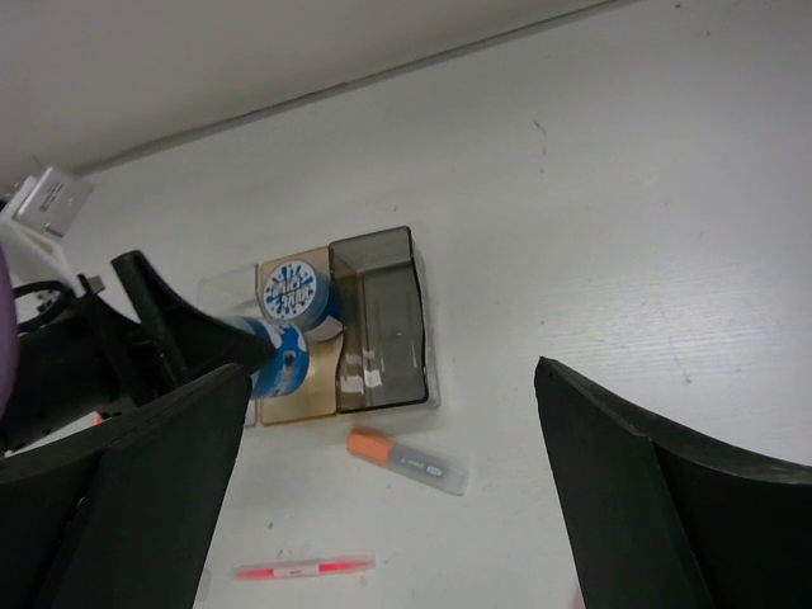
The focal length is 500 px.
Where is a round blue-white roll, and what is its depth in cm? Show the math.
Location: (297, 294)
Opposite edges: (266, 281), (339, 315)
Apparent size = √((339 - 266)² + (315 - 281)²) = 81 px
True size ≈ 7.6 cm
Depth = focal length × true size / apparent size = 500 × 7.6 / 81 = 46.9 cm
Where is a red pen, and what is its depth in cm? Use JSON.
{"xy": [359, 563], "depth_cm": 44.5}
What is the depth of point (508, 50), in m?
0.550
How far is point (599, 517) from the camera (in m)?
0.101
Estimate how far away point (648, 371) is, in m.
0.409
